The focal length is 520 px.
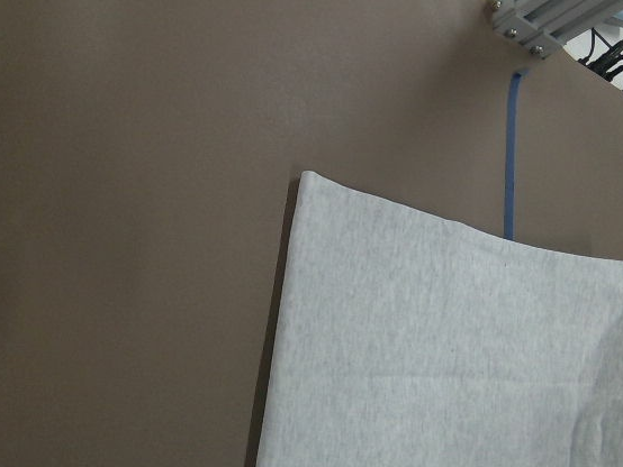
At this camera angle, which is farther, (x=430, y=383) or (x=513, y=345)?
(x=513, y=345)

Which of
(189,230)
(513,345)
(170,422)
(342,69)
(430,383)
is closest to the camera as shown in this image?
(170,422)

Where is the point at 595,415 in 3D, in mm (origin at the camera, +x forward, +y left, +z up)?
(405, -219, -141)

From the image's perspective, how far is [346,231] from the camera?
0.32 metres

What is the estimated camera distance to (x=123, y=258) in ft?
0.83

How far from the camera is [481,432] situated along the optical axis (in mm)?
344

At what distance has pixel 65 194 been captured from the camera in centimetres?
24.7

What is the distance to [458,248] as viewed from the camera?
0.37m

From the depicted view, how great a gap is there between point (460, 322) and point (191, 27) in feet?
0.83

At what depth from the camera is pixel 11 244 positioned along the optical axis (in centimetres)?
23.1

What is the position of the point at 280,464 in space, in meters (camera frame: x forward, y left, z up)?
(0.269, 0.016, -0.120)

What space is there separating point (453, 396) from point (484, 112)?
0.726 ft

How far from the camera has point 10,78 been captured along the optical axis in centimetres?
24.6

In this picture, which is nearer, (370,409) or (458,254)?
(370,409)

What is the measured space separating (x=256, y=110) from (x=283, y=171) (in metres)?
0.04

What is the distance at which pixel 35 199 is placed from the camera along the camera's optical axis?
24.0 cm

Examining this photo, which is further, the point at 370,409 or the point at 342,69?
the point at 342,69

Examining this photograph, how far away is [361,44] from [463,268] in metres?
0.17

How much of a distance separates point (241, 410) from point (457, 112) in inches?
10.70

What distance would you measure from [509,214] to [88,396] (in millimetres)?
321

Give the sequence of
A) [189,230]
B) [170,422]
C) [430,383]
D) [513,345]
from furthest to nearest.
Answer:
[513,345] > [430,383] > [189,230] > [170,422]

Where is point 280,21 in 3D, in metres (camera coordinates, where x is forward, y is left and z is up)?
(0.337, 0.020, 0.135)

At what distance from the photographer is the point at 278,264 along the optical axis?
0.972ft
